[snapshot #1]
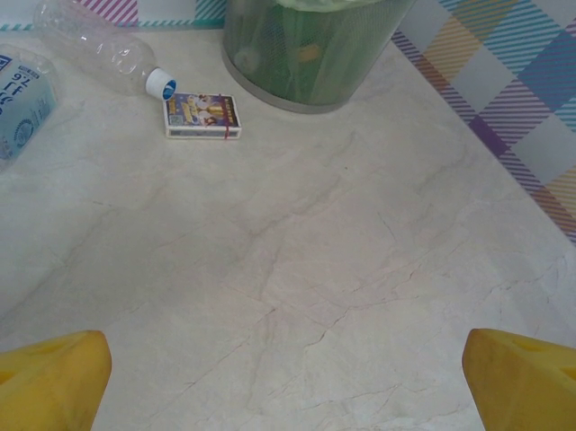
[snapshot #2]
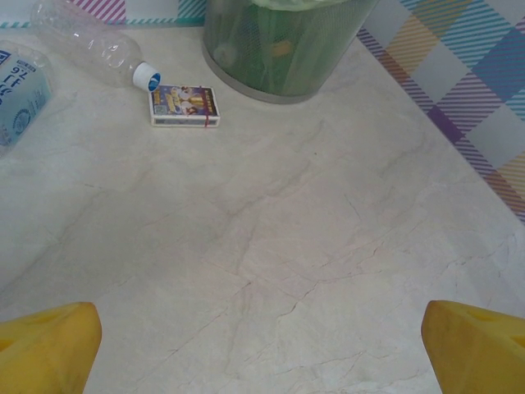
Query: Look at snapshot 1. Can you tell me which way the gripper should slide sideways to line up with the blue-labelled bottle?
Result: left
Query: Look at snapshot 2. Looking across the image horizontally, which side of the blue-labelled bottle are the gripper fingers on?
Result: right
